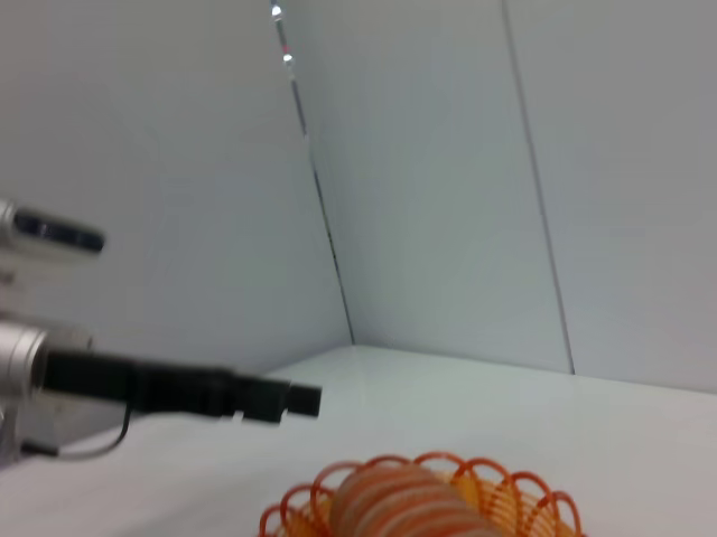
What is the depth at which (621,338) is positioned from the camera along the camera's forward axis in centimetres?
62.6

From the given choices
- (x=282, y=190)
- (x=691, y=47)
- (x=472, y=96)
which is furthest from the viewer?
(x=282, y=190)

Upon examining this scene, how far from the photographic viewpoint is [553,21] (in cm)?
59.7

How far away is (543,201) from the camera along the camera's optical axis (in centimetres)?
65.8

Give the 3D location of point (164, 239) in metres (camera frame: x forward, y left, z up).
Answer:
(0.913, 0.271, 0.040)

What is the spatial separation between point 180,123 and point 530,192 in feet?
1.645

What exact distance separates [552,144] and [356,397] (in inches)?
13.85

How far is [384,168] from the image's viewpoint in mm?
866

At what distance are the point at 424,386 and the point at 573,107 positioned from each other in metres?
0.341

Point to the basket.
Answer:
(515, 497)

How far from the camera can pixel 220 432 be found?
75.9 cm

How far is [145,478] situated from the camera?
67.2 cm

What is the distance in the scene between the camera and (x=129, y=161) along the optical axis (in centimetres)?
89.1

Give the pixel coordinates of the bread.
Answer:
(409, 505)

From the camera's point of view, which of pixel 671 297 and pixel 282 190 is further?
pixel 282 190

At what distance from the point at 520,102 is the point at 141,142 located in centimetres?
50.7

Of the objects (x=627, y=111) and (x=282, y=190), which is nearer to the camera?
(x=627, y=111)

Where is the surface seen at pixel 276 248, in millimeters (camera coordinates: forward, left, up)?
(998, 133, 31)

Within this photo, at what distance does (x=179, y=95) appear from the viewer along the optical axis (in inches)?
36.45
